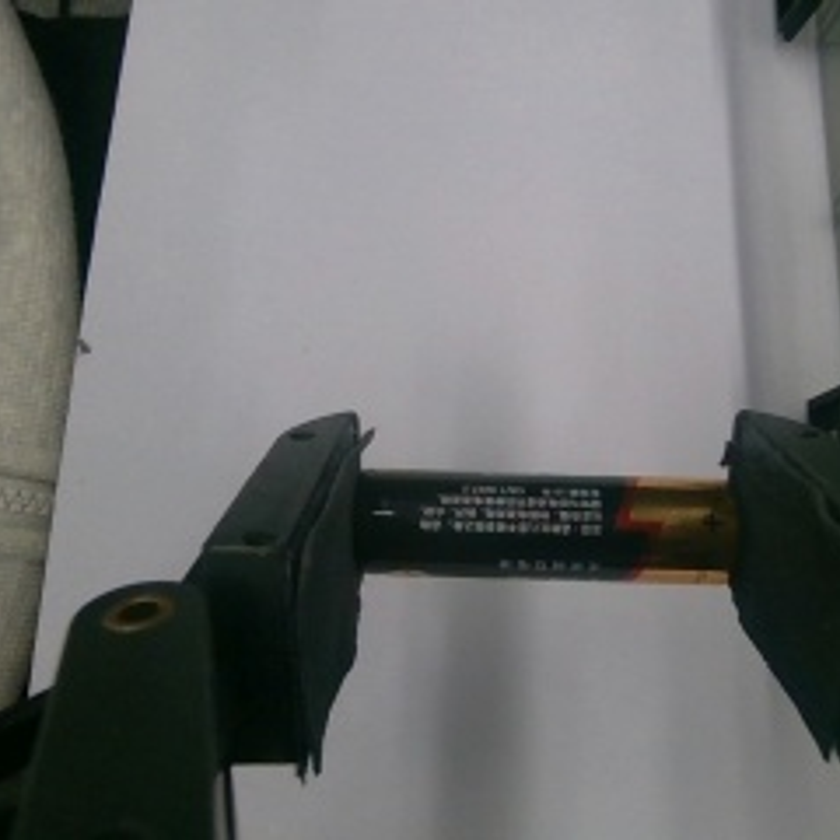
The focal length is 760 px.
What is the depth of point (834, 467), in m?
0.07
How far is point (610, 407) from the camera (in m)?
0.16
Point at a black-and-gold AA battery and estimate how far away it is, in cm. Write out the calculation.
Pixel: (446, 523)
Opposite edges: (357, 521), (732, 532)
Span in pixels = √((732 - 357)² + (532 - 521)²) = 375 px
Actual span ≈ 4.2 cm
Distance from the camera = focal length · actual span / span in pixels = 760 · 4.2 / 375 = 8.5 cm
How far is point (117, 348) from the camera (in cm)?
16.3
